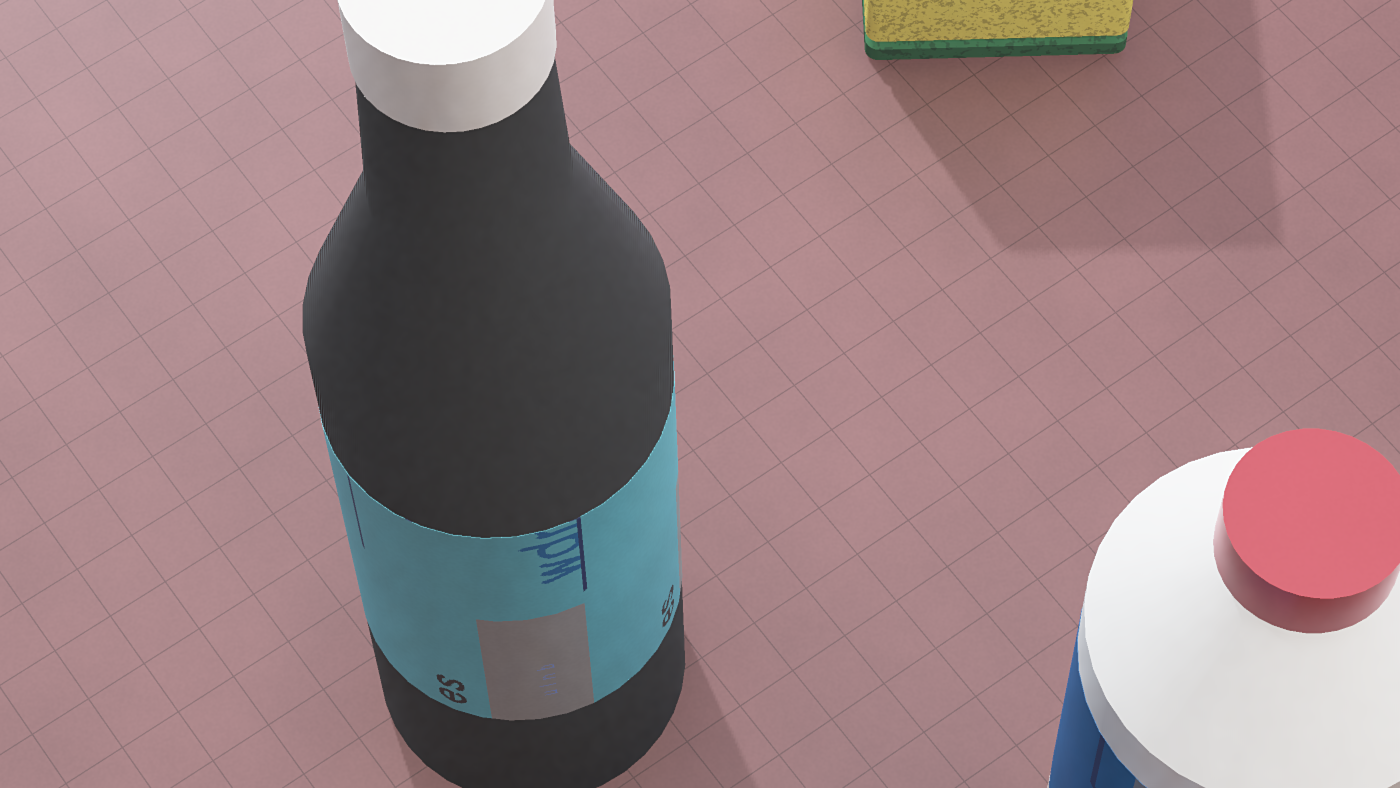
Input: How far apart, point to point, are the bottle seen at column 498, row 407 and pixel column 1112, row 475 (cm)? No need to be exact. Number only.
Output: 20
Input: Which one is farther, camera-wise: pixel column 1358, row 685 or pixel column 1112, row 475?
Output: pixel column 1112, row 475
Input: In this picture, how far from the camera is pixel column 441, row 663 (cm)? No need to be exact. Number only.
Output: 63
Input: What's the depth to the bottle seen at column 498, row 407 (cm)? No need to be exact. Number only.
Output: 55
Input: Check whether the distance from the camera to pixel column 36, row 32 exceeds 200 centimeters.
Output: No.
Input: Checking: how far is pixel column 1229, row 521 from pixel column 692, row 535 (cm)? No need to be exact. Number only.
Output: 17
Input: From the camera's point of view, is pixel column 1229, row 521 more than 30 centimeters away?
Output: Yes.
